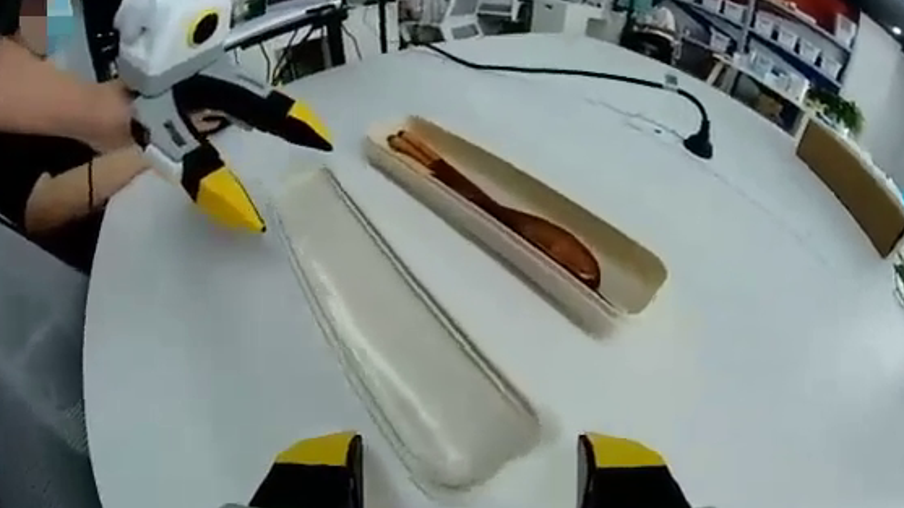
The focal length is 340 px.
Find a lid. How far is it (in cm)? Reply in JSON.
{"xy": [396, 336], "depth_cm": 16.0}
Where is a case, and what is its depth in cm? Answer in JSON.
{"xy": [567, 205], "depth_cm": 19.1}
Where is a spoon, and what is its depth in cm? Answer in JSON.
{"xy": [551, 244], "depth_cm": 17.8}
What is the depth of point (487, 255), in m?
0.194
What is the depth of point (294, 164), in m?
0.263
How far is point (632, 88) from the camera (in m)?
0.436
